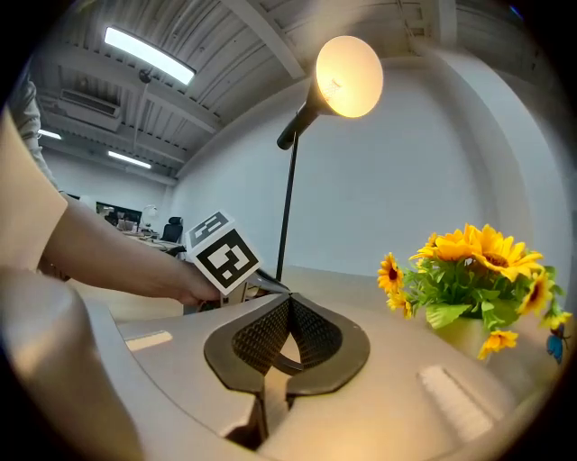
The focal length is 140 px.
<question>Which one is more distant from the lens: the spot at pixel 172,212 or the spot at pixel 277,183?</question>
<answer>the spot at pixel 172,212</answer>
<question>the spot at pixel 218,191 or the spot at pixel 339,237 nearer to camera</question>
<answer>the spot at pixel 339,237</answer>
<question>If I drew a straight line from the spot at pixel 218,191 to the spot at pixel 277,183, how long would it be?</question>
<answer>around 1.10 metres</answer>
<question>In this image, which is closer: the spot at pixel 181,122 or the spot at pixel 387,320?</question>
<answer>the spot at pixel 387,320</answer>
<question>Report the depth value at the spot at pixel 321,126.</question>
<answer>around 1.03 metres</answer>
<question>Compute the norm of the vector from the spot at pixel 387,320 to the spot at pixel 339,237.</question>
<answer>around 0.66 metres</answer>
